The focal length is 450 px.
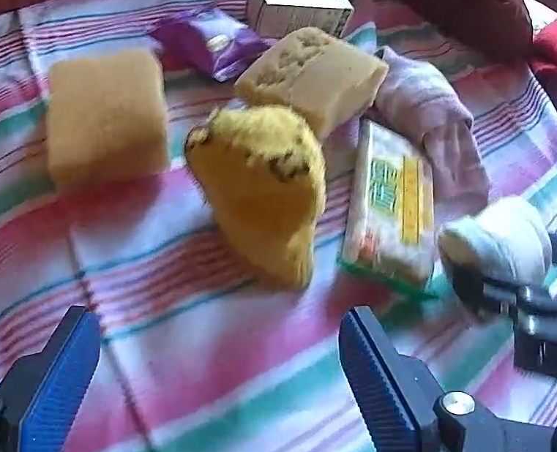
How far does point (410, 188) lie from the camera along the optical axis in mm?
239

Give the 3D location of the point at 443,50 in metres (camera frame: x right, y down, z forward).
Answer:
(0.154, -0.155, 0.369)

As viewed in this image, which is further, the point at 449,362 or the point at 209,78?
the point at 209,78

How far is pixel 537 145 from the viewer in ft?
1.127

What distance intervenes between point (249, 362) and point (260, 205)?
6.5 cm

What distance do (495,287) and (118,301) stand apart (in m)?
0.165

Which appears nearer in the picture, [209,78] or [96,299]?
[96,299]

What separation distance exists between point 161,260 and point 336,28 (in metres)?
0.220

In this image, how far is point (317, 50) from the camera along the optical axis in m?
0.245

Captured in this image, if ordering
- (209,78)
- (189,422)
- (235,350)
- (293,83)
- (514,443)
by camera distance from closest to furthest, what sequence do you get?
(514,443), (189,422), (235,350), (293,83), (209,78)

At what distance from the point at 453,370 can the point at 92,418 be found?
16.8 centimetres

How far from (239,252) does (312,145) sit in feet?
0.188

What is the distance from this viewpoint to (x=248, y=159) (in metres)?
0.158

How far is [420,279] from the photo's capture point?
0.709 feet

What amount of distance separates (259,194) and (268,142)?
19mm

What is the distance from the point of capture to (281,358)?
0.185 meters

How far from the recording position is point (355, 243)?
21.0cm

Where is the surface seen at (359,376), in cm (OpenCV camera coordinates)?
(2.0, 3.7, 10.5)

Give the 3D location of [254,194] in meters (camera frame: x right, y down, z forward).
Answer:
(-0.009, -0.011, 0.165)

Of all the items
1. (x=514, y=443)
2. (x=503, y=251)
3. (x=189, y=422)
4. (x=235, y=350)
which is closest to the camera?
(x=514, y=443)

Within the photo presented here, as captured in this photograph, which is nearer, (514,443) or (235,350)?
(514,443)

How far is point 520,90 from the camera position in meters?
0.383

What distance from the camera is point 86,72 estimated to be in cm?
18.8
